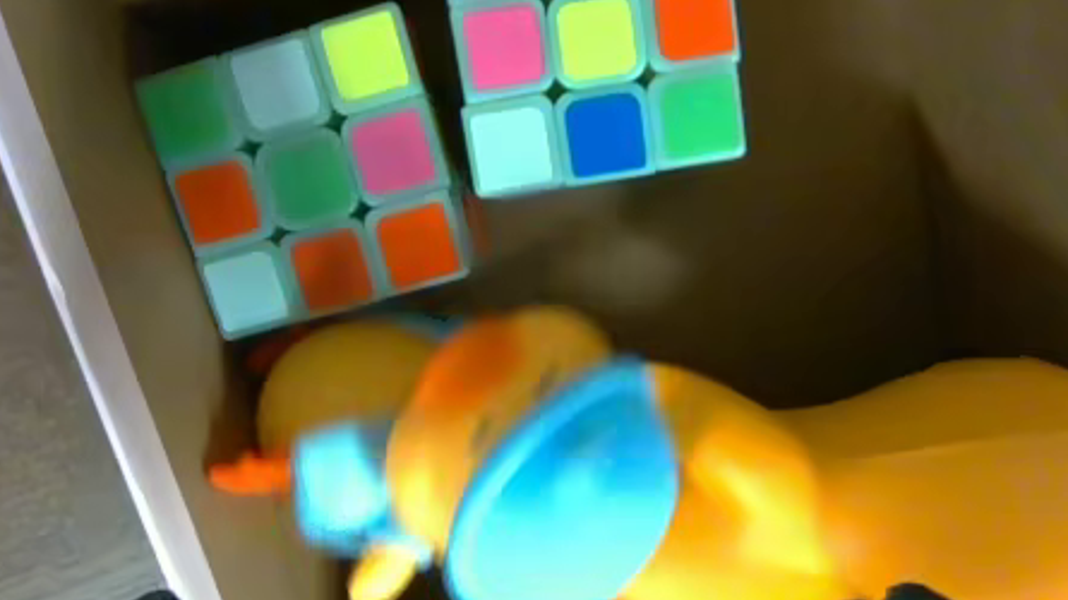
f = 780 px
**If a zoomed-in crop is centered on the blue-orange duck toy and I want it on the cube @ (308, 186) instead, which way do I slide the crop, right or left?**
left

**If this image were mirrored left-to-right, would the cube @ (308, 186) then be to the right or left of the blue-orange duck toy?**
right

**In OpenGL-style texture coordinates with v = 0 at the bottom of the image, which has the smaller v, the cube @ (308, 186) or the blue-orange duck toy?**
the blue-orange duck toy

